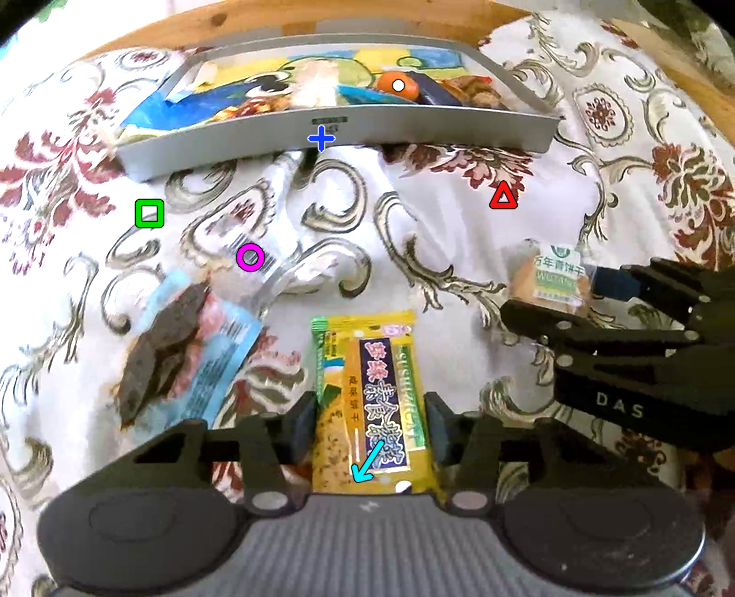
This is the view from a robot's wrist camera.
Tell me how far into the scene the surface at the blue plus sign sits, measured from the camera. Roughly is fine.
8 inches.

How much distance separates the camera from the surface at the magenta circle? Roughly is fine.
6 inches.

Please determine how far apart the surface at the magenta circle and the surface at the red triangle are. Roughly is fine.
6 inches.

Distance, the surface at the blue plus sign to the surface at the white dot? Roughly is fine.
4 inches.

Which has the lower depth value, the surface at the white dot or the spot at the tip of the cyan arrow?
The spot at the tip of the cyan arrow.

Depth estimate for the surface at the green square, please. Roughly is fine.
8 inches.

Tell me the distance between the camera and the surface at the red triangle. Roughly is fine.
8 inches.

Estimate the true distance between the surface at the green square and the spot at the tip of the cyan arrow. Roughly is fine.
9 inches.

